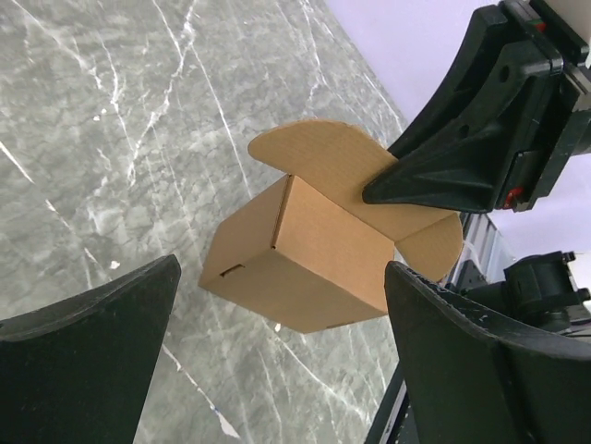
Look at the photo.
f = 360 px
<question>If the hand keeps moving straight where it points, how far until the fingertips are level with the cardboard at pixel (300,256) (centimetres)?</question>
<answer>4.6 cm</answer>
